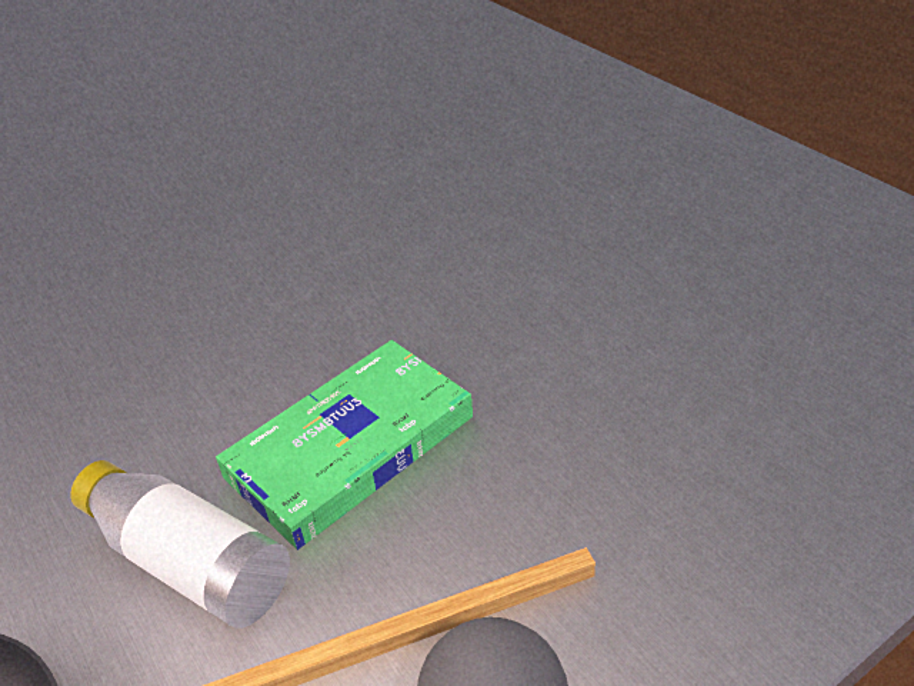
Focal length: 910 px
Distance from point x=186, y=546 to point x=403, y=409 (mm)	151
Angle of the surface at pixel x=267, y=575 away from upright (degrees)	0
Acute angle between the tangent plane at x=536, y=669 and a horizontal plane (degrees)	36
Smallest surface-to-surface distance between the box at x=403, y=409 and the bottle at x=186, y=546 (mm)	13
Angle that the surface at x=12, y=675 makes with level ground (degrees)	48
